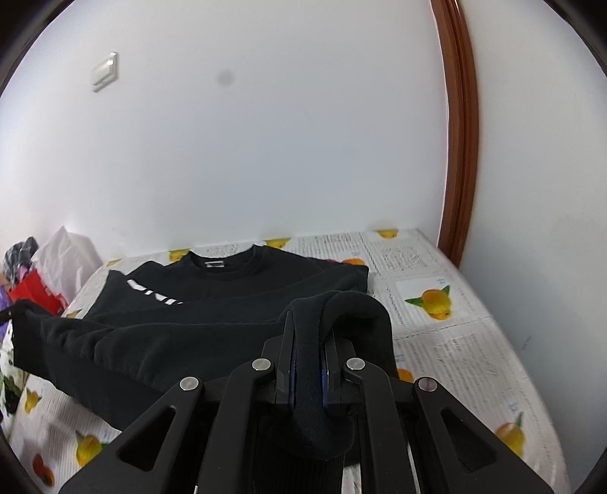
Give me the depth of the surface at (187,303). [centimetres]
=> 33.9 centimeters.
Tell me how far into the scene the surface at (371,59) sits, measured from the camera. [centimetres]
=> 32.5 centimeters.
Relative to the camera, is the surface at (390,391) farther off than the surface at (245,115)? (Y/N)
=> N.
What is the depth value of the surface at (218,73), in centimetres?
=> 32.9 centimeters.
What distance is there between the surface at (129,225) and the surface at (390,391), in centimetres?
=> 65.7 centimeters.
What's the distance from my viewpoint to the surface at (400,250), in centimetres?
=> 45.0 centimeters.
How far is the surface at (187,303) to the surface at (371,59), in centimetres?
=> 55.6 centimeters.
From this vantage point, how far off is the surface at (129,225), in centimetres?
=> 48.4 centimeters.
